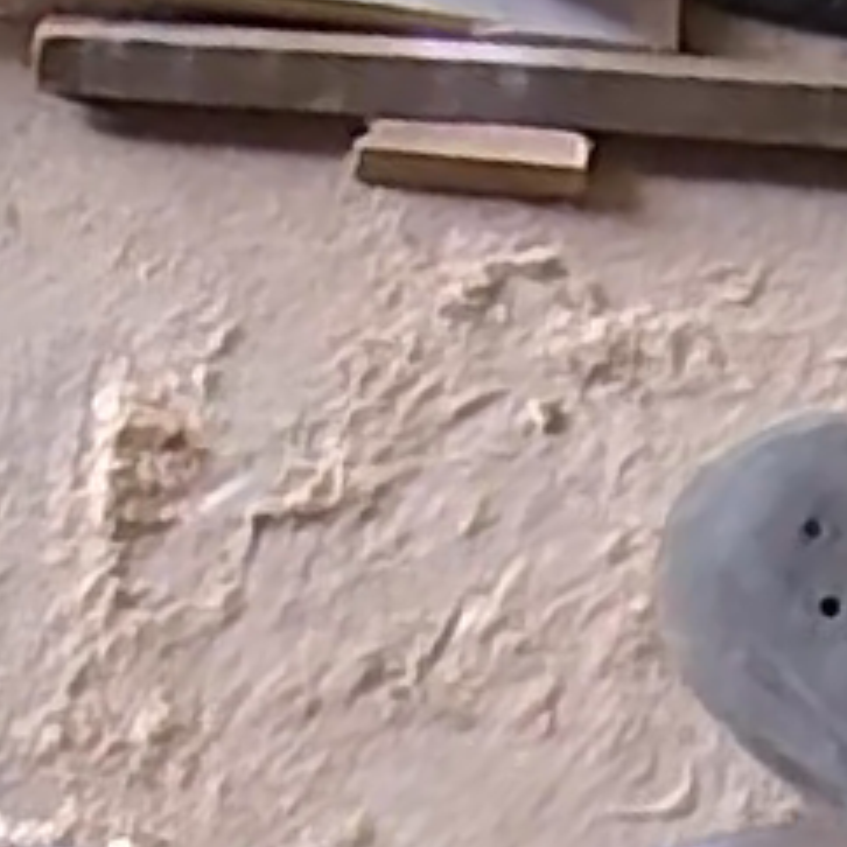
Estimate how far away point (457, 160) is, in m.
0.703
